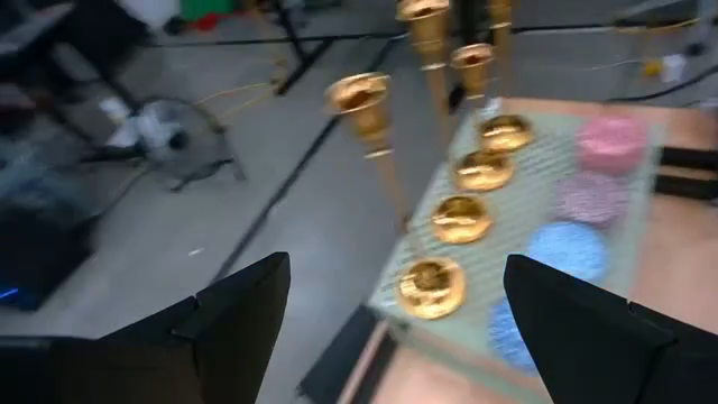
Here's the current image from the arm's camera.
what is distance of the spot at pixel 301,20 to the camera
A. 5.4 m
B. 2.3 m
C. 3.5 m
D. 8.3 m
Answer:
C
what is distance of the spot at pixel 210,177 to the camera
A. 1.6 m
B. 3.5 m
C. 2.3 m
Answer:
C
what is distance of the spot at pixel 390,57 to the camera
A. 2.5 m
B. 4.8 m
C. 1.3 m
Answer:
A
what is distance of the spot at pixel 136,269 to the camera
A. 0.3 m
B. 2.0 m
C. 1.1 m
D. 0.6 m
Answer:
B
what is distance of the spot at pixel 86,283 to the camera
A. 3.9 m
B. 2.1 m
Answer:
B
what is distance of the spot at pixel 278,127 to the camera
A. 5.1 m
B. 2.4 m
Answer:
B
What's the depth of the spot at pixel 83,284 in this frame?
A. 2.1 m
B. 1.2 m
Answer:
A
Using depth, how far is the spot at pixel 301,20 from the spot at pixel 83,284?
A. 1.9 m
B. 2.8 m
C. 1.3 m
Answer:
B
